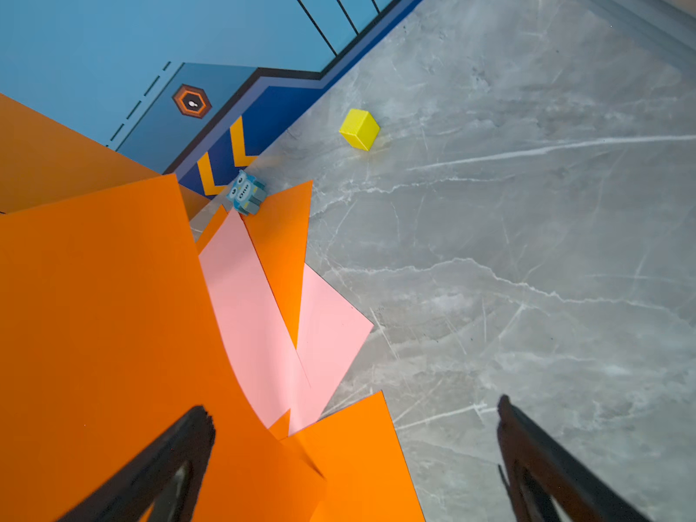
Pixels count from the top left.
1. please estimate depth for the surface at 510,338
21.6 cm
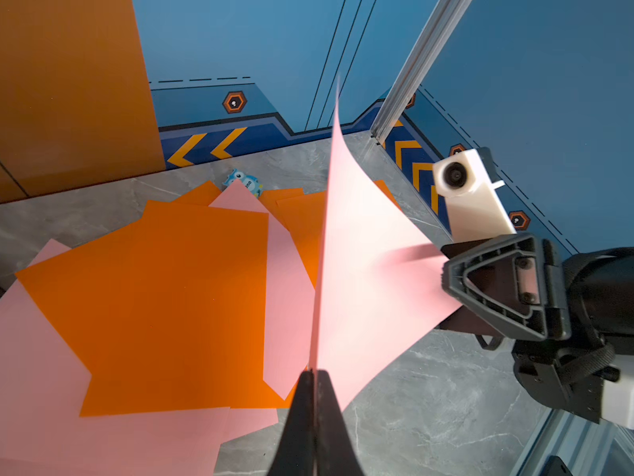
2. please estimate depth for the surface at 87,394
32.0 cm
